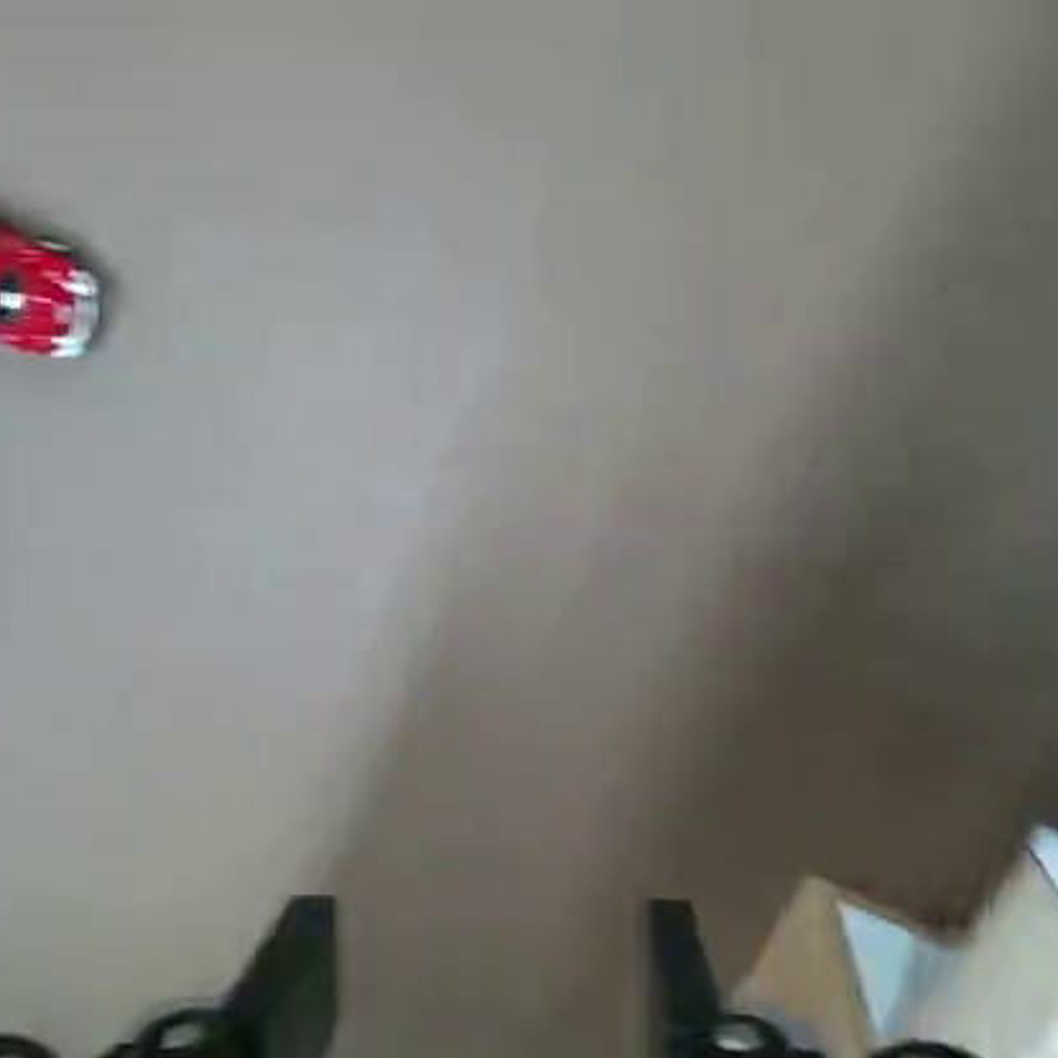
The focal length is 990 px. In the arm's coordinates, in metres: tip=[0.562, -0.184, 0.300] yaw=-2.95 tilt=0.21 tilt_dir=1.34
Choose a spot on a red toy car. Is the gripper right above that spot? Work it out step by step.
Red toy car: pixel (21, 289)
Going straight down, the gripper lands at: (596, 526)
Gap right in the image ≈ -0.237 m
Gap up in the image ≈ 0.103 m
Image right, in the arm's axes = (cos(yaw), sin(yaw)) = (cos(-2.95), sin(-2.95)) = (-0.982, -0.190)
Image up, in the arm's axes = (-sin(yaw), cos(yaw)) = (0.190, -0.982)
Move = gap right · image right + gap up · image up = -0.237 · (-0.982, -0.190) + 0.103 · (0.190, -0.982) = (0.252, -0.056) m
Goal = tip + move = (0.562, -0.184) + (0.252, -0.056) = (0.814, -0.240) m
Length of the move = √(0.252² + (-0.056)²) = 0.258 m
Lined up (within 0.02 m)? 0.258 ≥ 0.02, so no
